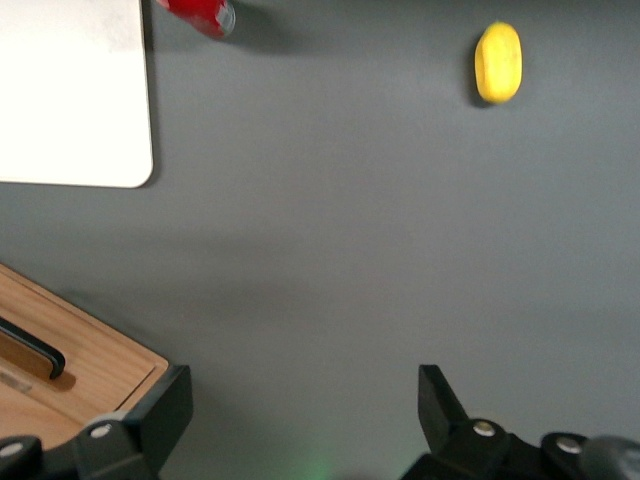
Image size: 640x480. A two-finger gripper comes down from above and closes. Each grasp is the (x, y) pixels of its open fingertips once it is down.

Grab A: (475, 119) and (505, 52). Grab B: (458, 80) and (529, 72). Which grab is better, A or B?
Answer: B

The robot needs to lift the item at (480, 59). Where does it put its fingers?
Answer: [[464, 46], [524, 85]]

